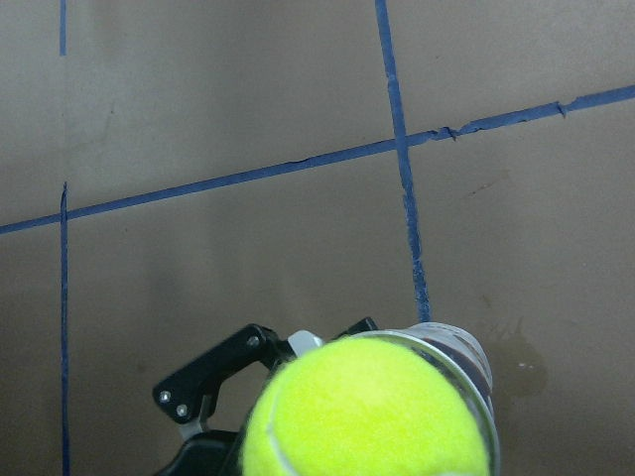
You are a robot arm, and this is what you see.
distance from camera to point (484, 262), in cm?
36.6 cm

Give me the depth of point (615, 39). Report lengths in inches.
13.8 in

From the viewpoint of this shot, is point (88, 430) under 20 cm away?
no

